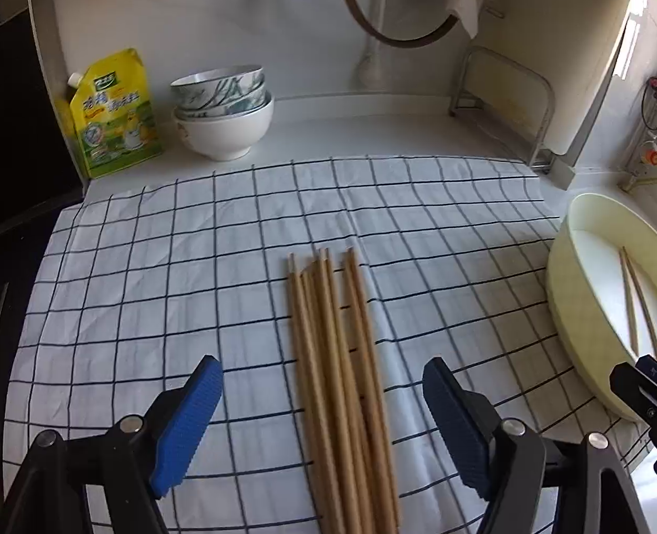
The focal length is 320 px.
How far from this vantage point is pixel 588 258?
29.8 centimetres

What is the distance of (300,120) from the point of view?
19.31 inches

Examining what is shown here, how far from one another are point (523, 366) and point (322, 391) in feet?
0.58

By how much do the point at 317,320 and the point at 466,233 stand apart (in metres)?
0.20

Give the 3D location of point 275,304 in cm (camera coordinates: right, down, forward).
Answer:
(-4.4, 3.1, 26.3)

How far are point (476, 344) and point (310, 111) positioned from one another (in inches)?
16.95

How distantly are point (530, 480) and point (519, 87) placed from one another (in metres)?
0.55

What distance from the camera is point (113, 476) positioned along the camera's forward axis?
0.05m

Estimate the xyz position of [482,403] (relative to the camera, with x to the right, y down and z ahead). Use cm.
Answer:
(4.4, 3.8, 7.8)

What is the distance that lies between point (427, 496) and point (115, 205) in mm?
427

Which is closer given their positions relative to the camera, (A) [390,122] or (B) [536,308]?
(B) [536,308]

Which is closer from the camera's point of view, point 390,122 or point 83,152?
point 83,152

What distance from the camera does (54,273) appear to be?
0.837ft

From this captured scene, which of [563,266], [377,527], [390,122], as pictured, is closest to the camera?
[377,527]

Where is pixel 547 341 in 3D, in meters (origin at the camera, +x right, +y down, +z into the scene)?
(0.211, 0.069, 0.250)

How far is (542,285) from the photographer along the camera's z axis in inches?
11.62

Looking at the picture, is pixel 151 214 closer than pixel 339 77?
Yes

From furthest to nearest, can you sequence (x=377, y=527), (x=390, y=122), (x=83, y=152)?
(x=390, y=122)
(x=83, y=152)
(x=377, y=527)

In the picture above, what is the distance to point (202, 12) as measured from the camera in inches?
12.28

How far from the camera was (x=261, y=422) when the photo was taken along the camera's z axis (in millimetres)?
200

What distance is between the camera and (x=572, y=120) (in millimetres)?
333

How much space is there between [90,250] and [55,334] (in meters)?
0.11

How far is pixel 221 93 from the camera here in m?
0.30
